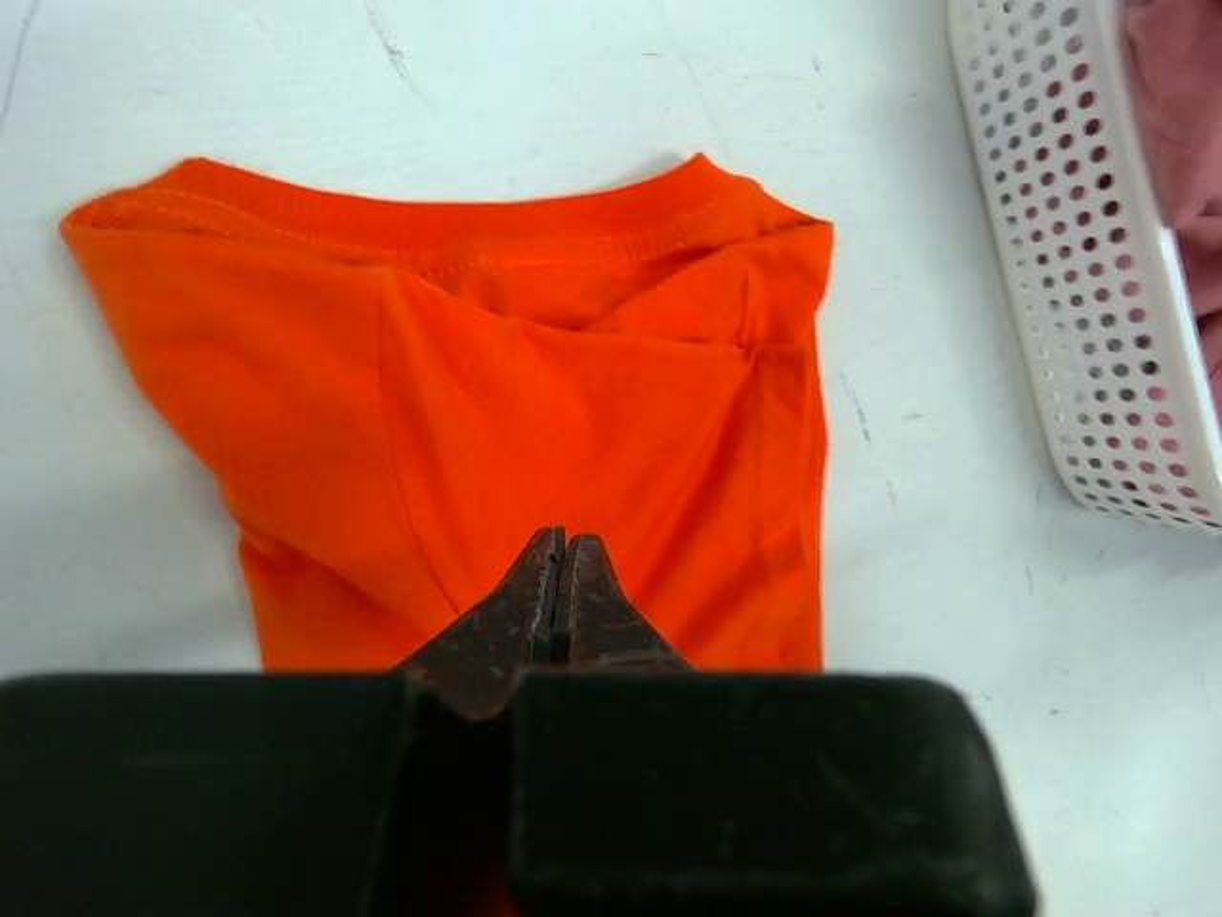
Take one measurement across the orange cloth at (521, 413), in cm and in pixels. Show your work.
True span ≈ 22.6 cm
Edges: (165, 415), (822, 412)
Apparent span = √((822 - 165)² + (415 - 412)²) = 657 px
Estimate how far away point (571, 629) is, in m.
0.09
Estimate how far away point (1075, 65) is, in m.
0.31
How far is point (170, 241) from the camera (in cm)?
20.5
